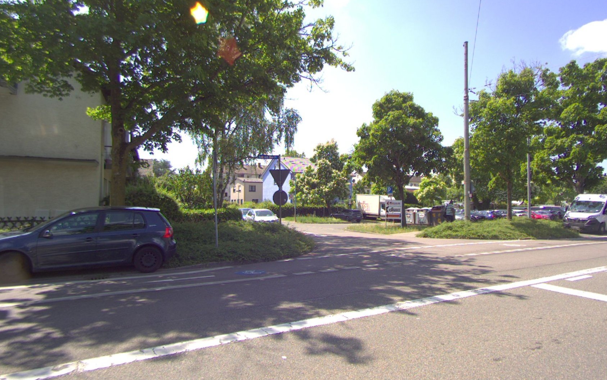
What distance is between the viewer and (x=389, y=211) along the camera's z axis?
24760mm

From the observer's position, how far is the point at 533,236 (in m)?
17.6

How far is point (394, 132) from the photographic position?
25.1 m

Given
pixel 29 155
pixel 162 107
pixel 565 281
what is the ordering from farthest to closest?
pixel 29 155, pixel 162 107, pixel 565 281

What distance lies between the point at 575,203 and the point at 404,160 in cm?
1214

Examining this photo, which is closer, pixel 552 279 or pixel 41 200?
pixel 552 279

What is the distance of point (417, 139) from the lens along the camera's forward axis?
980 inches

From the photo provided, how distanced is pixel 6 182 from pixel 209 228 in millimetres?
9960

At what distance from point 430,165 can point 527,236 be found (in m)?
11.3

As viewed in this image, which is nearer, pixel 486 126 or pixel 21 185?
pixel 21 185

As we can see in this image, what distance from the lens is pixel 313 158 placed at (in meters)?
45.5

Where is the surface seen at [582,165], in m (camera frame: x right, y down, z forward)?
(20.35, -1.71, 25.93)

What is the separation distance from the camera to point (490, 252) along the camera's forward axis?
431 inches

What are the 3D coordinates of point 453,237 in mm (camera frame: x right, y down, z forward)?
(7107, 2163, 16763)

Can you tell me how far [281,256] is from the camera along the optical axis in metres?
10.9

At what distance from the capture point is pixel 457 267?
26.5 ft

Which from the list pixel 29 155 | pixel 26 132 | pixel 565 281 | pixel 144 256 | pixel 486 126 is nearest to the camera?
pixel 565 281

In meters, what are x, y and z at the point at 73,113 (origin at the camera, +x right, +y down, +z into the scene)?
(-10.26, -3.29, 15.84)

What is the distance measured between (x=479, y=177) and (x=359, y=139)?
41057 millimetres

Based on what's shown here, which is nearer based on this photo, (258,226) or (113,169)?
(113,169)

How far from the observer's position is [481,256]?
987cm

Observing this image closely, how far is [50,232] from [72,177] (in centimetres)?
965

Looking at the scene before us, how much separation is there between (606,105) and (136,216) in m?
33.0
